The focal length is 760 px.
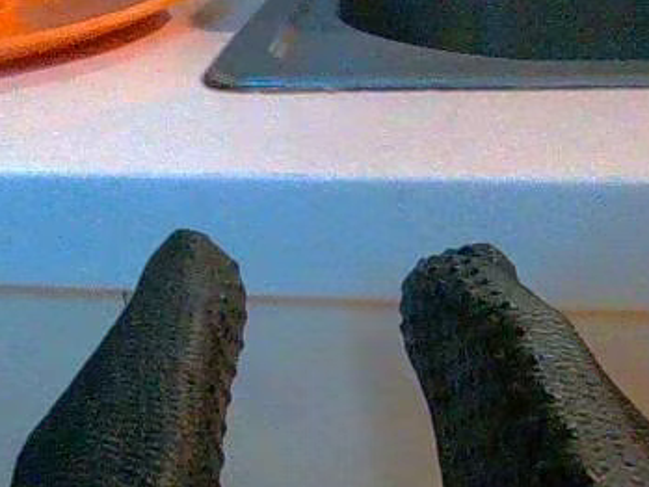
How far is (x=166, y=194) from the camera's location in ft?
0.563

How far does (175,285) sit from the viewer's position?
0.283ft

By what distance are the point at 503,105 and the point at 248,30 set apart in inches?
4.66

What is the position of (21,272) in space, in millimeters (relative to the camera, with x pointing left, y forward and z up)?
(79, 188, -7)

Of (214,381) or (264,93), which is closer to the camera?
(214,381)

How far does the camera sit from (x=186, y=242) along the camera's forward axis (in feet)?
0.318

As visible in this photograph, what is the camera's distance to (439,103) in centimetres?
19.1

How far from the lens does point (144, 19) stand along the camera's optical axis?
0.290 meters

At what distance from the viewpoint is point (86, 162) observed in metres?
0.175

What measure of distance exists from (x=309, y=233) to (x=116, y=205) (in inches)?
1.86

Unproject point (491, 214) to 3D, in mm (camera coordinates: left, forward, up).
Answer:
(-36, 164, 7)

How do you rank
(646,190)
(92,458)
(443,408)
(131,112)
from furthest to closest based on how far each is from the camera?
(131,112), (646,190), (443,408), (92,458)

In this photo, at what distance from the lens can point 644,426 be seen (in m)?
0.069

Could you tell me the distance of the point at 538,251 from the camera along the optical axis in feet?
0.547

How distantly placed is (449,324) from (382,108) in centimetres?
10.9

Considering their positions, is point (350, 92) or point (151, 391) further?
point (350, 92)

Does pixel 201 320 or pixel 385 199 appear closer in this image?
pixel 201 320

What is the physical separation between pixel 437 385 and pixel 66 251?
0.120 metres

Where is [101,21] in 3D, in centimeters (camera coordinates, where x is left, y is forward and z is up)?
(8.4, 26.7, 8.3)

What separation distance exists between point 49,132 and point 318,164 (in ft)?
0.252

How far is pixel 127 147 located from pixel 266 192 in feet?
0.130

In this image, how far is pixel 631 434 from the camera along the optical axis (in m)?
0.067

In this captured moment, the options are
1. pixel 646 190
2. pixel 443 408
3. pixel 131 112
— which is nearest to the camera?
pixel 443 408
